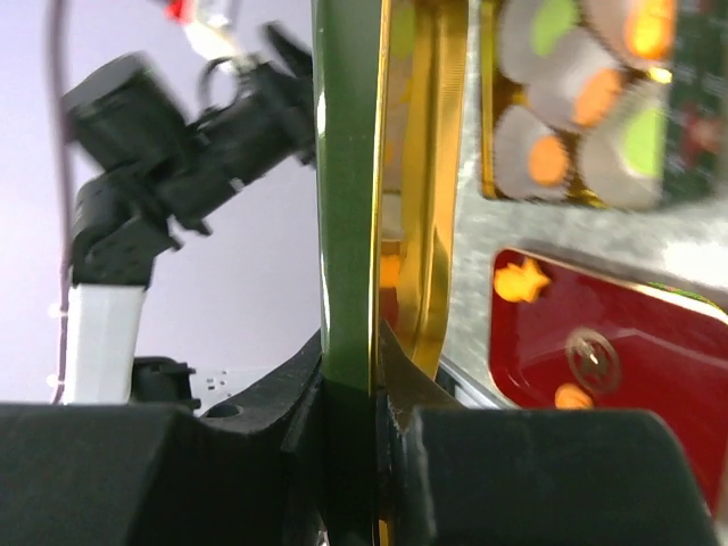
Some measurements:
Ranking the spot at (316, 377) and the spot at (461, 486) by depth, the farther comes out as the spot at (316, 377).
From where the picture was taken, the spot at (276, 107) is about 0.331 m away.
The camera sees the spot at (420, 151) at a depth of 0.166 m.
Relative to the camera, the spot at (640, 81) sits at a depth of 0.293 m.
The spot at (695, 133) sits 0.270 m from the camera.
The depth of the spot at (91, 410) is 0.034 m.
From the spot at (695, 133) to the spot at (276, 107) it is 0.278 m.
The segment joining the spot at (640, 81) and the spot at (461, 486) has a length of 0.344 m.
